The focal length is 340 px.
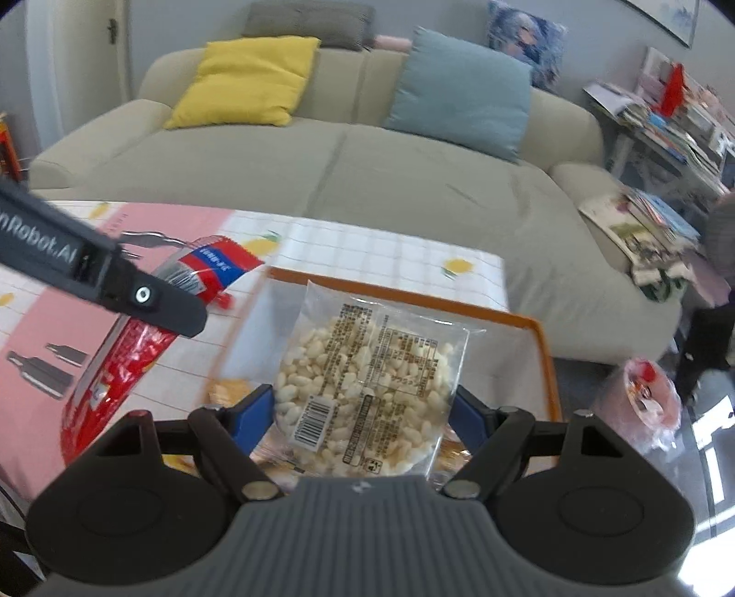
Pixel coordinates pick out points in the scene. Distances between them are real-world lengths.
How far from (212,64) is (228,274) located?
4.028ft

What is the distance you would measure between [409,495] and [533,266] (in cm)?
71.7

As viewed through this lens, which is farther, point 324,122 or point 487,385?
point 324,122

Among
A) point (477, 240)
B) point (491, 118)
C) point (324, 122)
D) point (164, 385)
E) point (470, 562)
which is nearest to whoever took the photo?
point (470, 562)

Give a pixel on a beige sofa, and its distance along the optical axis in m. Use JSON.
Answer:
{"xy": [368, 175], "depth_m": 0.763}

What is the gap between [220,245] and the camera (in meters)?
0.154

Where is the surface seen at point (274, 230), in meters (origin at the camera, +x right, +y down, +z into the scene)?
(-0.155, -0.139, 0.584)

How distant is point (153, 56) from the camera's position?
1096 millimetres

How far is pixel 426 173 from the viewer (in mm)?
790

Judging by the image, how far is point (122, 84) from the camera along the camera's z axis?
194.8 cm

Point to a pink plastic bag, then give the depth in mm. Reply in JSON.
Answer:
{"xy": [643, 400], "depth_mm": 644}

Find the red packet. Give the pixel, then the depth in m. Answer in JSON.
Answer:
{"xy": [138, 340], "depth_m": 0.130}

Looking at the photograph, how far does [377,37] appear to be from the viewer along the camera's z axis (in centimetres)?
102.4

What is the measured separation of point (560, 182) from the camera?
1.008 meters

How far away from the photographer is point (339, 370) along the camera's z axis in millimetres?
136

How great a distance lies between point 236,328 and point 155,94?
1.424 meters

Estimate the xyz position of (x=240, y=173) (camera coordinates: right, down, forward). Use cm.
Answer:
(-28.4, -31.6, 71.8)

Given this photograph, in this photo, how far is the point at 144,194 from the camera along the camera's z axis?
0.648 metres

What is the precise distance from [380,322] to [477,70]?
1135mm

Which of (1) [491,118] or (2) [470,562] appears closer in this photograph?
(2) [470,562]
